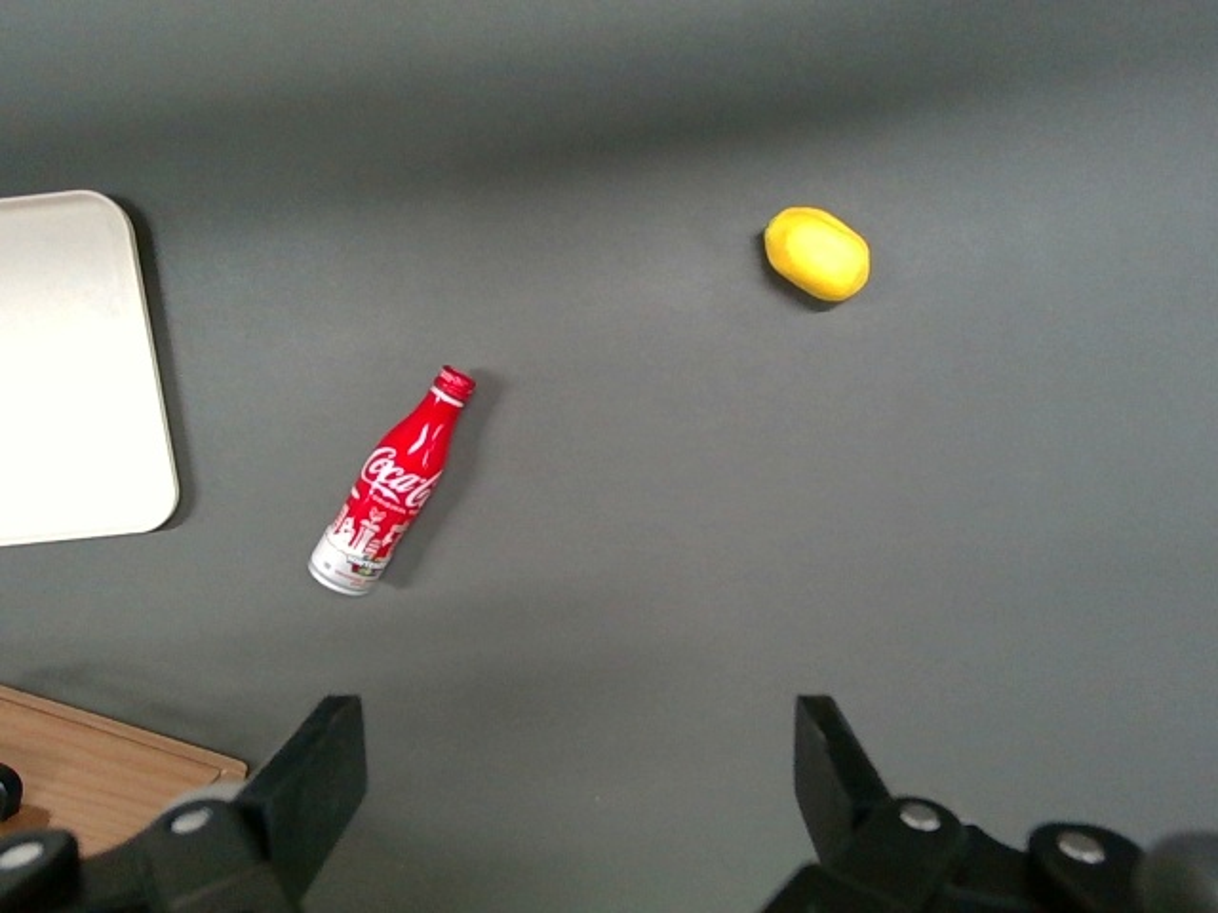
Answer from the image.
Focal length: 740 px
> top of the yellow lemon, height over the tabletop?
4cm
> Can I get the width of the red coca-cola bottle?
5cm
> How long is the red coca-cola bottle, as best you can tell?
19cm
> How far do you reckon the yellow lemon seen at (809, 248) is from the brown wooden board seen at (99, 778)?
67cm
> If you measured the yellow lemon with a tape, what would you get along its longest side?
8cm
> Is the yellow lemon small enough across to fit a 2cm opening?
no
